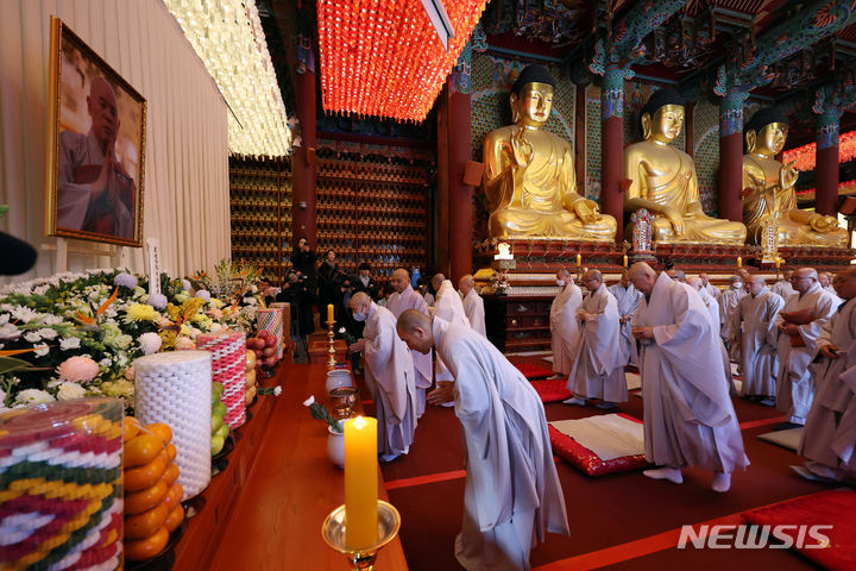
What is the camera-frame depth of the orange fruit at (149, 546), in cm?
72.6
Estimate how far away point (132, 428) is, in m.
0.75
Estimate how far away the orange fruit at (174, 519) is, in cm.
80.7
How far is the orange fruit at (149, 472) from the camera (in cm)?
71.2
